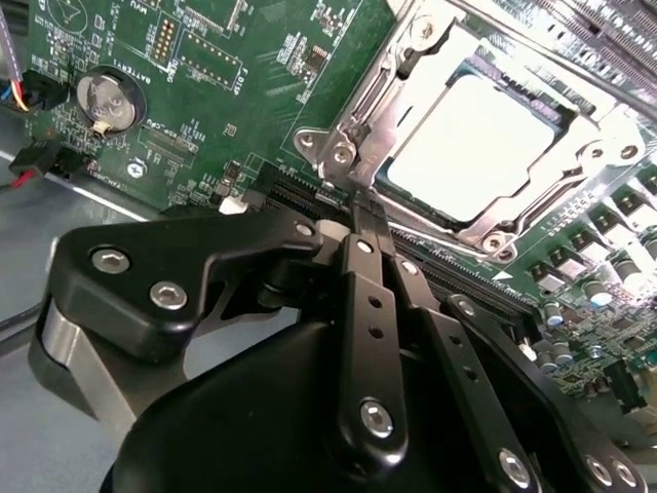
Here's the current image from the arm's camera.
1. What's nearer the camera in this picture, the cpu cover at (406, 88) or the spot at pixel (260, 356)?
The spot at pixel (260, 356).
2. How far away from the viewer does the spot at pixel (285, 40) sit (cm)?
12.5 cm.
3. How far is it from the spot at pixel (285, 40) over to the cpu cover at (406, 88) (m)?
0.040 m.
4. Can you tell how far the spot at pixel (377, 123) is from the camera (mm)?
131 mm.
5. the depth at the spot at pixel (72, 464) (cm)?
10.5 cm.
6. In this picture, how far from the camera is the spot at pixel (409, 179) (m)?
0.141 m.
